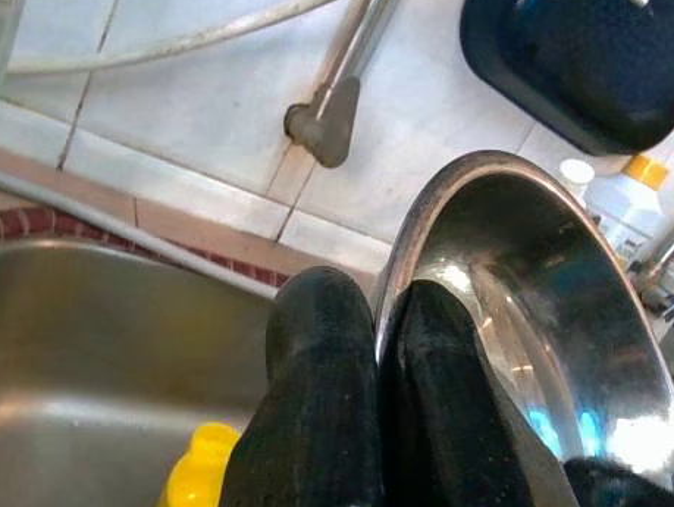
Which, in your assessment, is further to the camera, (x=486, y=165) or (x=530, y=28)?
(x=530, y=28)

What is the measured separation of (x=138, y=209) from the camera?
461mm

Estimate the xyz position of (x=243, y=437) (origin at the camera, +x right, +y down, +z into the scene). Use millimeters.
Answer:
(-11, 21, 67)

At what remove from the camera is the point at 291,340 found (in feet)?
0.27

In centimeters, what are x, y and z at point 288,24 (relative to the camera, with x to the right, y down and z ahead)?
(-3.8, -17.6, 46.0)

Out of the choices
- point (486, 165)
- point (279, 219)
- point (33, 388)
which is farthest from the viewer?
point (279, 219)

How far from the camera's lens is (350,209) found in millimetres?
562

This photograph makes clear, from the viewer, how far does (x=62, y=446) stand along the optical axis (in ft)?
1.32

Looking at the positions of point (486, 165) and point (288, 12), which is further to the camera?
point (288, 12)

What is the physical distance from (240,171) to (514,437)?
1.514 feet

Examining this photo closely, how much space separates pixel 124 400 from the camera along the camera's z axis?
1.466 feet

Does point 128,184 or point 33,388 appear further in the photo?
point 128,184

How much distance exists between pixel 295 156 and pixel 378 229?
11.9 cm

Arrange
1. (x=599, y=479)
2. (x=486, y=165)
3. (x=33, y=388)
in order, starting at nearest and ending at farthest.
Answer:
(x=486, y=165), (x=599, y=479), (x=33, y=388)

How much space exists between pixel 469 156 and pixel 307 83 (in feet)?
1.22

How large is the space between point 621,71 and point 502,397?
548 mm

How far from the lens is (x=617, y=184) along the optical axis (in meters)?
0.60

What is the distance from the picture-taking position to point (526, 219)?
18.0 centimetres

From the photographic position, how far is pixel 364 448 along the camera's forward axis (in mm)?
60

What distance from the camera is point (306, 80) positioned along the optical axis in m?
0.49

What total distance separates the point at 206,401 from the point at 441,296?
0.43 metres

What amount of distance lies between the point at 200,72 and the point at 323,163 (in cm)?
11.8

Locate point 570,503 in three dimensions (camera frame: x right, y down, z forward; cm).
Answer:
(2.5, 2.7, 6.2)
